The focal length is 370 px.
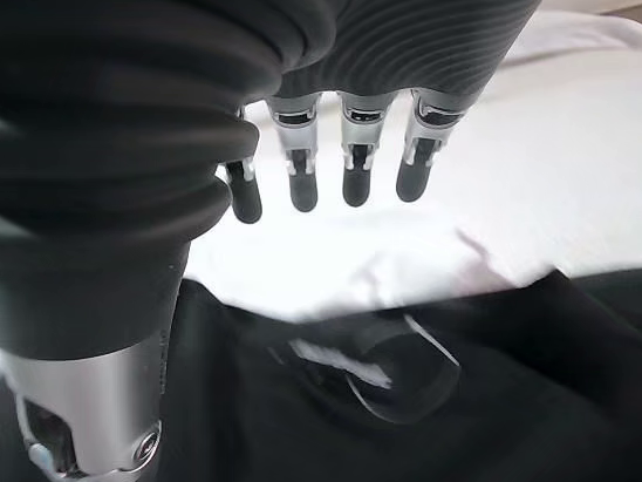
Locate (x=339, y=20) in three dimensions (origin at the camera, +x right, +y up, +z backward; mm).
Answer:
(3, 41, -73)

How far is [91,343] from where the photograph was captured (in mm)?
60

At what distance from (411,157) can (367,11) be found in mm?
92

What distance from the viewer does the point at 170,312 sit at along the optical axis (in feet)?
0.234

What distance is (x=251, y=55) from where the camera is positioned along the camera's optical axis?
0.058m

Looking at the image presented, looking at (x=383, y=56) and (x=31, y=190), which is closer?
(x=31, y=190)

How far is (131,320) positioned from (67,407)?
0.060 feet

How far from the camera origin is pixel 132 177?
0.179 feet

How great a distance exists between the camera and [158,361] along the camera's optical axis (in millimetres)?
72

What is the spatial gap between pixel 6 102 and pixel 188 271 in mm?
336

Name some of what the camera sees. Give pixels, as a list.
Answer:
- black cloth (431, 464)

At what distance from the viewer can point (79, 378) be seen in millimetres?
60

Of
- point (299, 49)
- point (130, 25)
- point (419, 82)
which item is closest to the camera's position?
point (130, 25)

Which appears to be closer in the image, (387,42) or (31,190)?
(31,190)

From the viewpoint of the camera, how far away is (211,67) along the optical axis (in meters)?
0.055

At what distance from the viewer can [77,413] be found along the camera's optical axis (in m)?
0.062

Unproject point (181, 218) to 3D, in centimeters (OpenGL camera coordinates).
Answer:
(-2.4, 0.4, -6.3)
